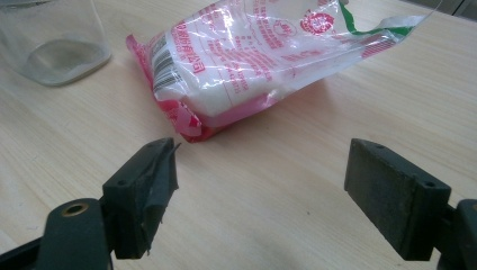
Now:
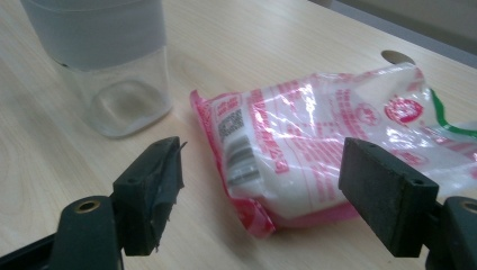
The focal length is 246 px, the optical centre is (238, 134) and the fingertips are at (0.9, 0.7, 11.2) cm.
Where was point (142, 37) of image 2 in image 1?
out of view
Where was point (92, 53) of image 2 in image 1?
out of view
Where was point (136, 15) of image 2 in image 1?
out of view
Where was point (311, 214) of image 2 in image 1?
[232, 108]
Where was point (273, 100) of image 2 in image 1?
[194, 22]
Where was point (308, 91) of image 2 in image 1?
[225, 11]
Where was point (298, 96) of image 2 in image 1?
[216, 15]
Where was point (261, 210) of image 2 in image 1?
[187, 110]
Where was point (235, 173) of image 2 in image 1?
[159, 79]
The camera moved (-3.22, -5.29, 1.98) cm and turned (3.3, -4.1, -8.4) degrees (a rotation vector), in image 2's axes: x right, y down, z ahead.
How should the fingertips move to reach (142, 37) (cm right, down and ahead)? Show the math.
Match in image 1: out of view, so can't triangulate
Depth ≈ 15.7 cm
Right of the camera = (x − centre x) × depth ÷ focal length = (142 − 238) × 15.7 ÷ 246 = -6.1 cm
Down from the camera = (y − centre y) × depth ÷ focal length = (37 − 134) × 15.7 ÷ 246 = -6.2 cm
From the fingertips = (right, down, depth) − fingertips = (-6.1, -6.2, 15.7) − (0.9, 0.7, 11.2) = (-7.0, -6.9, 4.5) cm
Between the fingers? no
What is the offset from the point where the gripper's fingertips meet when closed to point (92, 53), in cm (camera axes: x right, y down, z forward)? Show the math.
Match in image 1: out of view, so can't triangulate
Depth ≈ 14.4 cm
Right of the camera = (x − centre x) × depth ÷ focal length = (92 − 238) × 14.4 ÷ 246 = -8.5 cm
Down from the camera = (y − centre y) × depth ÷ focal length = (53 − 134) × 14.4 ÷ 246 = -4.7 cm
From the fingertips = (right, down, depth) − fingertips = (-8.5, -4.7, 14.4) − (0.9, 0.7, 11.2) = (-9.4, -5.4, 3.2) cm
Between the fingers? no
